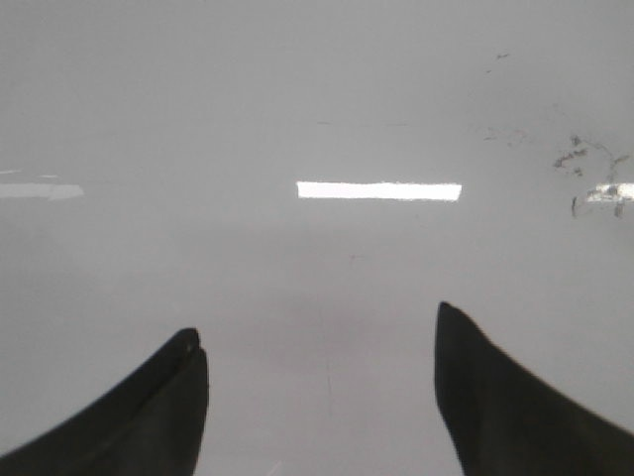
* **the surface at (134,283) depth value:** 14.5 inches
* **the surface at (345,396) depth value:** 14.3 inches
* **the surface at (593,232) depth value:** 13.9 inches
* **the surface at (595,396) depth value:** 14.1 inches
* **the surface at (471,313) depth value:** 14.1 inches
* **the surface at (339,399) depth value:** 14.4 inches
